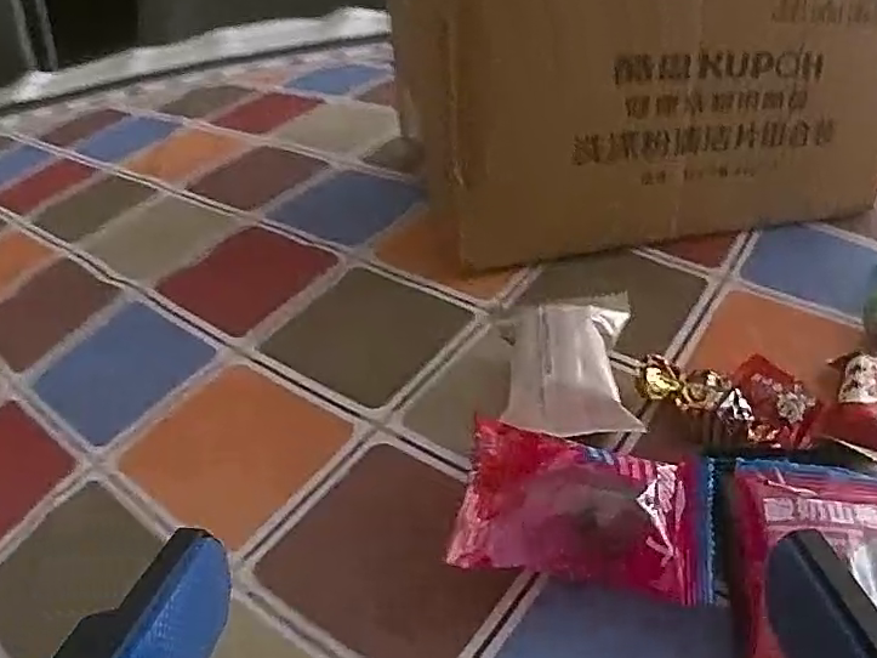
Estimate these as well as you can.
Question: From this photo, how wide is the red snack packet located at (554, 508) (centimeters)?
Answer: Roughly 3.7 centimeters.

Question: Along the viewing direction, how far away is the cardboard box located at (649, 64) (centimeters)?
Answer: Roughly 27.6 centimeters.

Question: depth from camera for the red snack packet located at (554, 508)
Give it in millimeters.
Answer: Roughly 194 millimeters.

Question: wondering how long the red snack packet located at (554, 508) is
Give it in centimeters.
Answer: Roughly 6.8 centimeters.

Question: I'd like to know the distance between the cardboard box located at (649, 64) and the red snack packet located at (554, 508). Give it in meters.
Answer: Roughly 0.178 meters.

